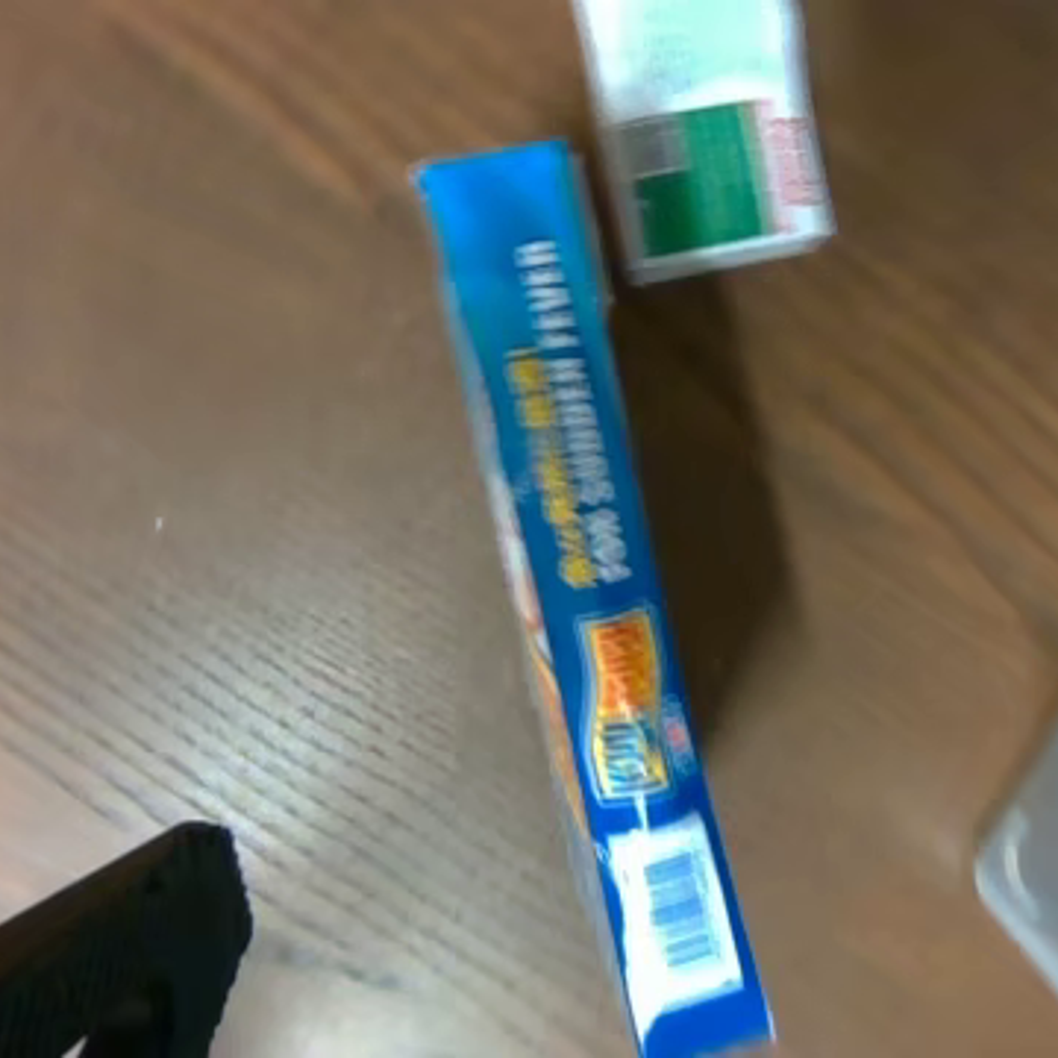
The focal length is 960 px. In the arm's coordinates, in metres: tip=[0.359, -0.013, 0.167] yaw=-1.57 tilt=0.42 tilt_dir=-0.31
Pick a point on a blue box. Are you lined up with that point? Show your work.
Blue box: at (509, 216)
Spot straight below the gripper: (588, 696)
Offset right in the image ≈ -0.013 m
Offset up in the image ≈ 0.083 m
Image right, in the arm's axes = (cos(yaw), sin(yaw)) = (cos(-1.57), sin(-1.57)) = (0.001, -1.000)
Image up, in the arm's axes = (-sin(yaw), cos(yaw)) = (1.000, 0.001)
Move = offset right × image right + offset up × image up = -0.013 × (0.001, -1.000) + 0.083 × (1.000, 0.001) = (0.083, 0.013) m
Goal = tip + move = (0.359, -0.013) + (0.083, 0.013) = (0.442, 0.000) m
Distance to move = √(0.083² + 0.013²) = 0.084 m
Lined up (within 0.02 m)? 0.084 ≥ 0.02, so no
